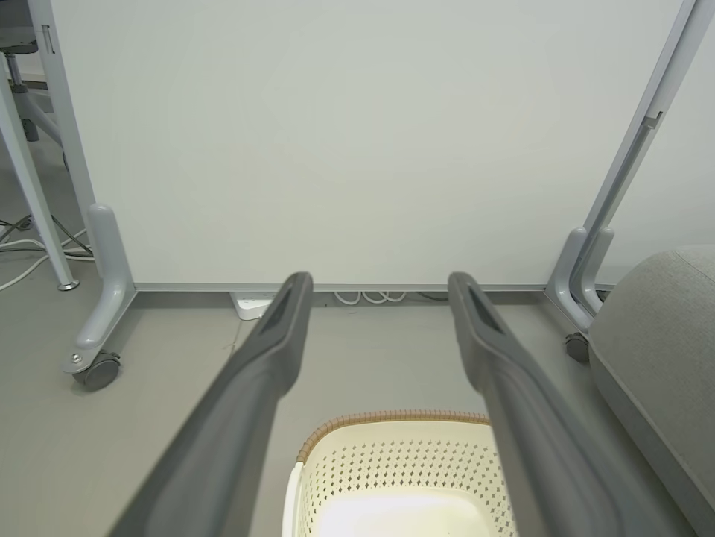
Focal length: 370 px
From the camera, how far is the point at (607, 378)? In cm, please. It's about 59.9cm away.
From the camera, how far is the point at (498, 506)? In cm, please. It's about 47.0cm away.
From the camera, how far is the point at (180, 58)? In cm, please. It's about 53.0cm away.
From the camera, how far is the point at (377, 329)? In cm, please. It's about 80.1cm away.
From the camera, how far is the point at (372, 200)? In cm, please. It's about 68.6cm away.
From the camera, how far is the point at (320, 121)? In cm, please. It's about 59.6cm away.
